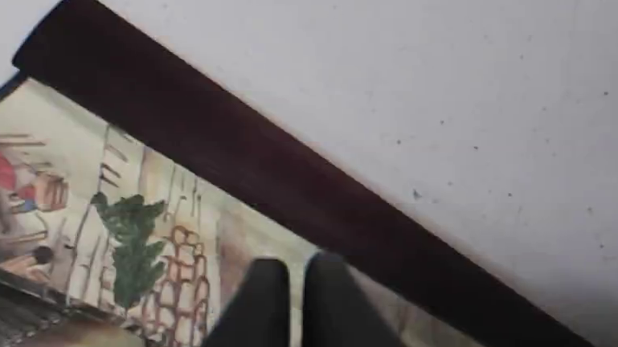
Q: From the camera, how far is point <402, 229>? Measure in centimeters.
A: 20.9 cm
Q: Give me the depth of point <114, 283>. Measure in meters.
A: 0.207 m
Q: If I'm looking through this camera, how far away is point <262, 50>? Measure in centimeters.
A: 21.9 cm
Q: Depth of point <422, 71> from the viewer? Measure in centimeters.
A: 21.8 cm
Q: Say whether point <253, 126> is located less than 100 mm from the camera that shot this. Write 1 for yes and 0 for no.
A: 0
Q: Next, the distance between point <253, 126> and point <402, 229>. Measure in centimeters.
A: 5.3 cm
